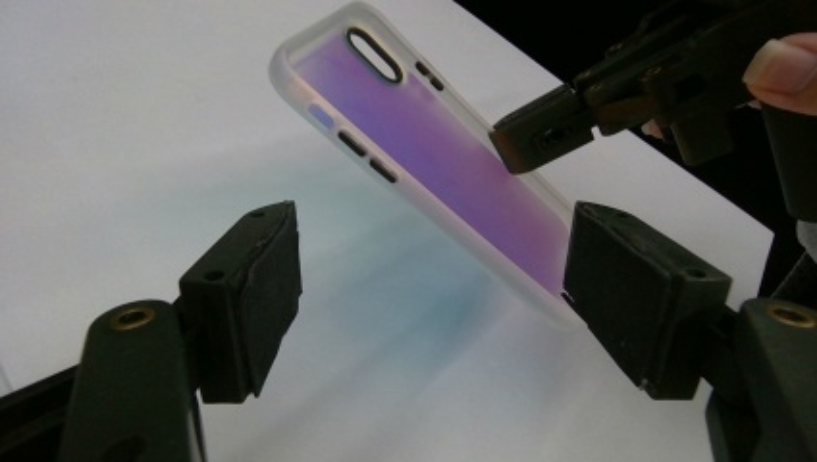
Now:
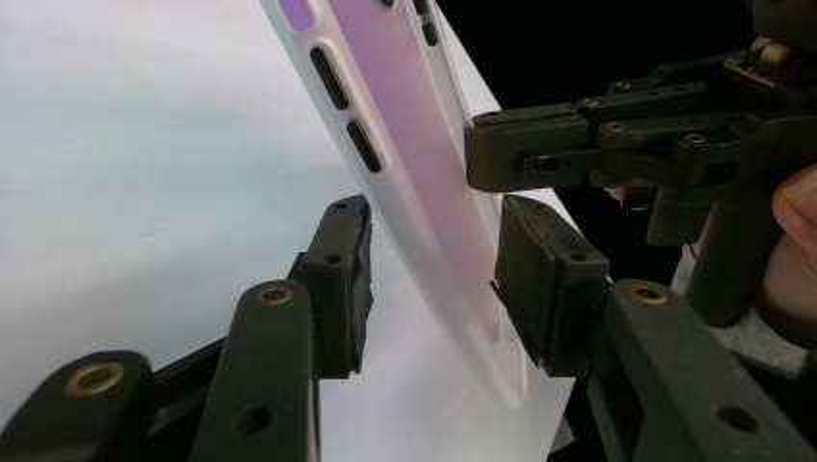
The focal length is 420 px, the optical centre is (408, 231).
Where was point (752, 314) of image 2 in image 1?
out of view
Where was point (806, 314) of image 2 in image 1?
out of view
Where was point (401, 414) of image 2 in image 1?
[543, 424]
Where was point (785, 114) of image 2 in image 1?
moved
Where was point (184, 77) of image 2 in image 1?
[285, 189]
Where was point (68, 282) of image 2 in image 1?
hidden
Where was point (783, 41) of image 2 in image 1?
moved
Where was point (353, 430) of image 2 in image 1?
[498, 446]
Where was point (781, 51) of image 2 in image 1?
out of view
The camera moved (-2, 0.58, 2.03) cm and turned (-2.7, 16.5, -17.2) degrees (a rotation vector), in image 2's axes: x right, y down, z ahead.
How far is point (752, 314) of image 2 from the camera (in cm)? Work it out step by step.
Match in image 1: out of view, so can't triangulate
Estimated depth: about 18.1 cm
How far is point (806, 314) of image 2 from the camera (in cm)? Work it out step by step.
Match in image 1: out of view, so can't triangulate
Estimated depth: about 16.1 cm
